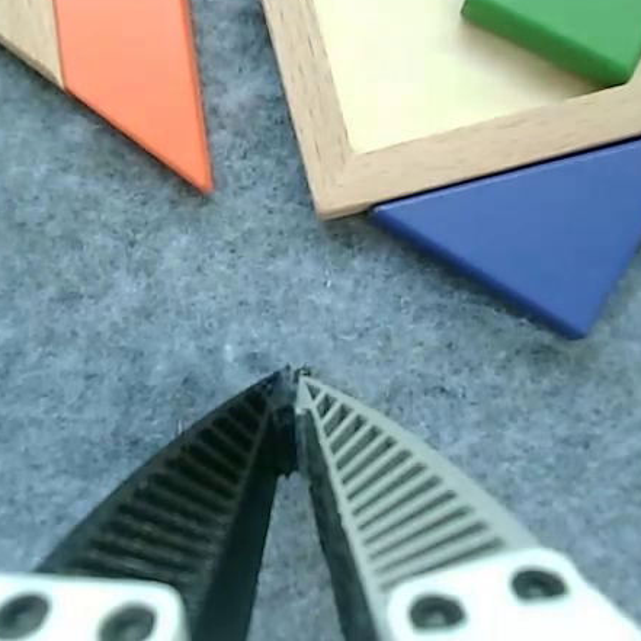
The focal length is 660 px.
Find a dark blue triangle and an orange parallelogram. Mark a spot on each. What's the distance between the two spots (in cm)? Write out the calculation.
Dark blue triangle: pixel (550, 233), depth ≈ 12.3 cm
Orange parallelogram: pixel (130, 66), depth ≈ 12.8 cm
Gap across the image ≈ 8.6 cm
Depth gap = 12.8 − 12.3 = 0.5 cm
Distance = √(gap across the image² + depth gap²) = √(8.6² + 0.5²) = 8.6 cm
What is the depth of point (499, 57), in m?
0.133
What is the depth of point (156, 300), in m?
0.134
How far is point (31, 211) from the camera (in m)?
0.135
